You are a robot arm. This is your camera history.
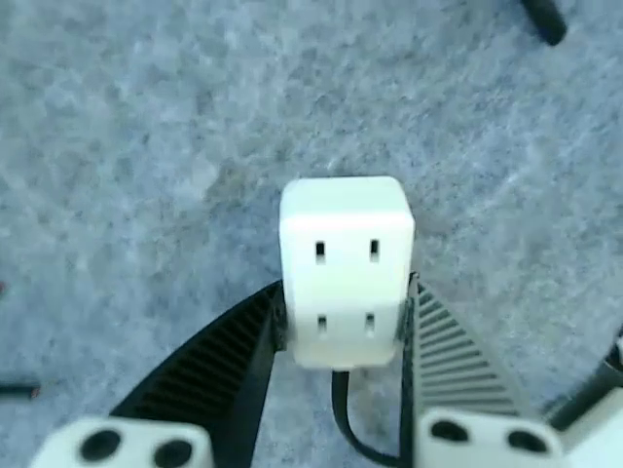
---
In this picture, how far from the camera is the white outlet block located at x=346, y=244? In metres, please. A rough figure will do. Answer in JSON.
{"value_m": 0.11}
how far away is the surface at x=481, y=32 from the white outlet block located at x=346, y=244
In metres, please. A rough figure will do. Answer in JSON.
{"value_m": 0.06}
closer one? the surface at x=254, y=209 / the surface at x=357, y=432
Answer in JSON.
{"value": "surface at x=254, y=209"}
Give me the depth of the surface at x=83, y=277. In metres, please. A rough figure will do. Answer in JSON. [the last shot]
{"value_m": 0.12}
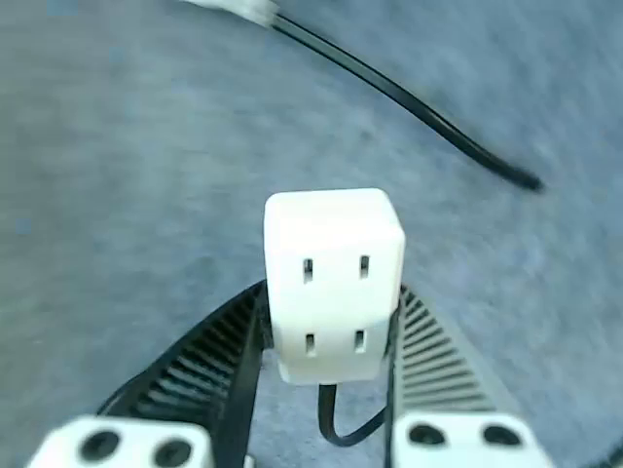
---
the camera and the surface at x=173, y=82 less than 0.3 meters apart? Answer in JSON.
{"value": true}
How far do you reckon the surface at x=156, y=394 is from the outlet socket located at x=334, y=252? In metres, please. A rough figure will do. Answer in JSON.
{"value_m": 0.05}
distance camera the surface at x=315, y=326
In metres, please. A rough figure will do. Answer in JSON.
{"value_m": 0.12}
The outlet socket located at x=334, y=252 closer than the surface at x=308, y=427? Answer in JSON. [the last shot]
{"value": true}
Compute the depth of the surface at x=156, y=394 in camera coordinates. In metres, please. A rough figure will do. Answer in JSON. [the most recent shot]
{"value_m": 0.09}
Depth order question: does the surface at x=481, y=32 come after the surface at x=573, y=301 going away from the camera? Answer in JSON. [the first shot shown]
{"value": false}
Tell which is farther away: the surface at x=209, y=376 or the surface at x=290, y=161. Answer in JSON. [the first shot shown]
{"value": "surface at x=290, y=161"}
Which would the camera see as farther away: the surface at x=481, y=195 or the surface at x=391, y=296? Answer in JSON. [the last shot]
{"value": "surface at x=481, y=195"}
